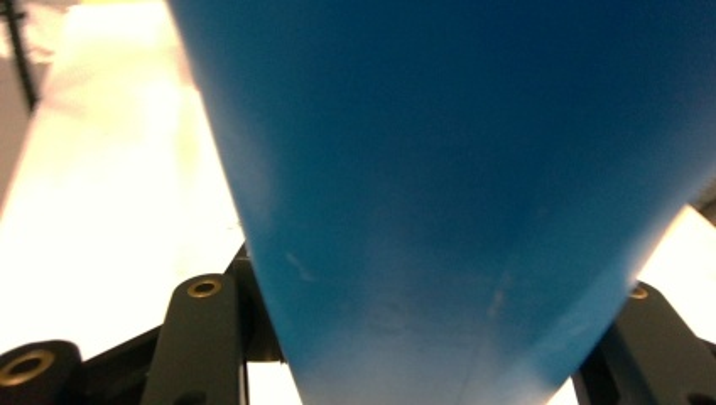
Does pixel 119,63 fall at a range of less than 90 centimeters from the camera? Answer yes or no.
yes
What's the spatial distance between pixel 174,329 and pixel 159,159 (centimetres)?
approximately 29.3 centimeters
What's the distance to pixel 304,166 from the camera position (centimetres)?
approximately 4.4 centimeters
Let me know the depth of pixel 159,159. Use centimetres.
approximately 31.7 centimeters
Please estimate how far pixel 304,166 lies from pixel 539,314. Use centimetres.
approximately 4.2 centimeters
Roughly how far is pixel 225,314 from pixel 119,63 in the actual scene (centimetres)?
approximately 44.9 centimeters
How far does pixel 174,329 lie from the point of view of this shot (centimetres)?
approximately 6.6 centimeters
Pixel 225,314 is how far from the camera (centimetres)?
approximately 7.0 centimeters
